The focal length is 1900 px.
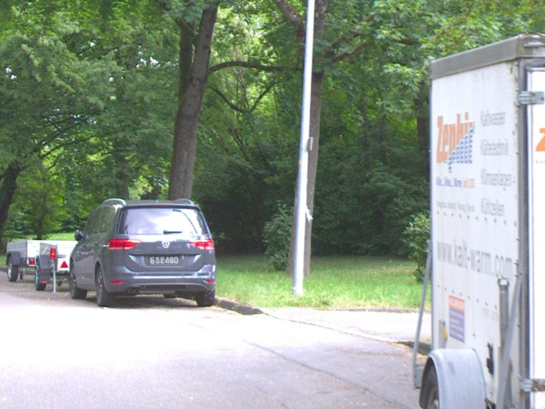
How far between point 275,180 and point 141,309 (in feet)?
122

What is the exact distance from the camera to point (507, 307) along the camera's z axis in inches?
404

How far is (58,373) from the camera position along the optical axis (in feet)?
53.2

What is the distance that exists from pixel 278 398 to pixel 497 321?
14.0ft

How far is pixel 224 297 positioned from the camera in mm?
28708

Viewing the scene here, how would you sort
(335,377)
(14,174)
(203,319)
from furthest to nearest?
(14,174) → (203,319) → (335,377)

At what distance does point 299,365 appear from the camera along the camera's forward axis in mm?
17149

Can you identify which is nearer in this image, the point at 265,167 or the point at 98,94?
the point at 98,94

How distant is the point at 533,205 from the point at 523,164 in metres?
0.30

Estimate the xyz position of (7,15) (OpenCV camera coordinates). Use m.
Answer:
(-6.45, -4.56, 46.18)

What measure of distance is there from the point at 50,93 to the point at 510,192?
42355 mm

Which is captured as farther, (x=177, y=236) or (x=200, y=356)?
(x=177, y=236)

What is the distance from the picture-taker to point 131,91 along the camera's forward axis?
54.3 metres

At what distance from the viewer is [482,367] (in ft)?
34.4

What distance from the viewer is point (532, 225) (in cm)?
962

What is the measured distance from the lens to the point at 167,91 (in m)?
53.7

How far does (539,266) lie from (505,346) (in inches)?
36.1

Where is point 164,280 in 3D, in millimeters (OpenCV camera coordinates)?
(-1604, 1117, 28144)

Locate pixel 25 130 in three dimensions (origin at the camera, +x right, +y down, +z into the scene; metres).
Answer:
(-6.88, -2.05, 52.69)

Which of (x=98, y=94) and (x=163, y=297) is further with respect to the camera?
(x=98, y=94)

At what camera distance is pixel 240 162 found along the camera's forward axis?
196 ft

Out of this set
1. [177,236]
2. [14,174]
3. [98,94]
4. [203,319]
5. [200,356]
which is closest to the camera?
[200,356]

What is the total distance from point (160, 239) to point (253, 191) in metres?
33.9
